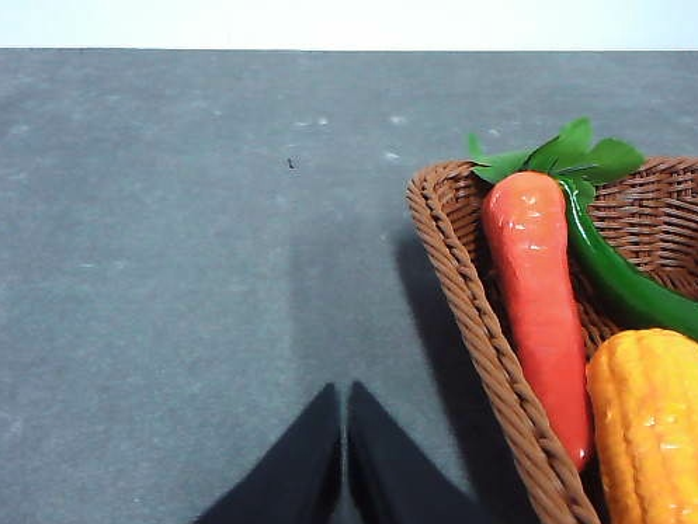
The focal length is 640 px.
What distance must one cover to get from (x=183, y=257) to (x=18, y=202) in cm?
12.9

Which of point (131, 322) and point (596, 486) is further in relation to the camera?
point (131, 322)

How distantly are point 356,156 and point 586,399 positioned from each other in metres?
0.29

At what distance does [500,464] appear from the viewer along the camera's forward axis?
257 millimetres

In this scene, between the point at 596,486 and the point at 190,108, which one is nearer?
the point at 596,486

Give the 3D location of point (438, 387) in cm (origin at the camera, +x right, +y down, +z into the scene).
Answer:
(4.1, 5.7, 29.2)

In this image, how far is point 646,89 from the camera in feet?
2.11

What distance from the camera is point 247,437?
0.27 m

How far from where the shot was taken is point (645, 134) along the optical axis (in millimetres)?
545

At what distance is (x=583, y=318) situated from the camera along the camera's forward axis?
1.026ft

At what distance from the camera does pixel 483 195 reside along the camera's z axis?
1.079ft

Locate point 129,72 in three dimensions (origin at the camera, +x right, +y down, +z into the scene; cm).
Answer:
(-21.8, -18.9, 63.5)

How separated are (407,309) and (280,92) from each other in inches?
13.41

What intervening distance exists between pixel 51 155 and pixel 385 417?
439 millimetres

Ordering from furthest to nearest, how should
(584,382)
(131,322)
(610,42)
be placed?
1. (610,42)
2. (131,322)
3. (584,382)

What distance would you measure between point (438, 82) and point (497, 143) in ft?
0.50

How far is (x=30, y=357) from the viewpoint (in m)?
0.30

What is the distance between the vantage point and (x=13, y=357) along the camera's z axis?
298 mm

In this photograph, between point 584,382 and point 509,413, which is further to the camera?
point 584,382

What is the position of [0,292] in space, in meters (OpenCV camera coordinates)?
(-0.182, 0.016, 0.337)

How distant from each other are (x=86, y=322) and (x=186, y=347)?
0.06 meters

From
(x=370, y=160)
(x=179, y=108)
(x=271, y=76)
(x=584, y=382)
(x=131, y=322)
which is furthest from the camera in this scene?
(x=271, y=76)

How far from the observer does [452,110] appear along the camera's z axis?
22.83 inches
